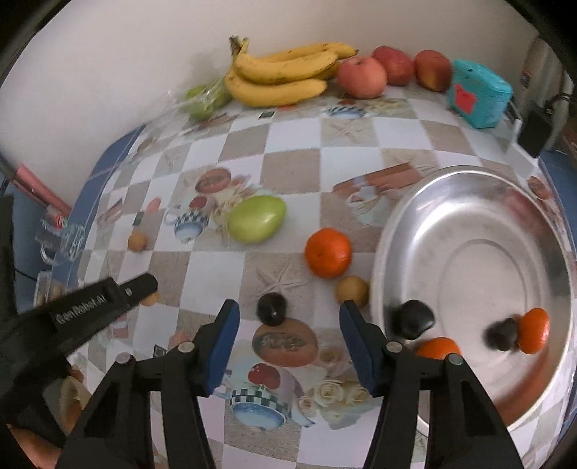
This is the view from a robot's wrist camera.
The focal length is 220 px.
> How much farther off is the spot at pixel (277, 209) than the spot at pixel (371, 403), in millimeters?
56
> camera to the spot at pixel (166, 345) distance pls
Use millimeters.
185
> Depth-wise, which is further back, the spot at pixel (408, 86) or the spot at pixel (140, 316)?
spot at pixel (408, 86)
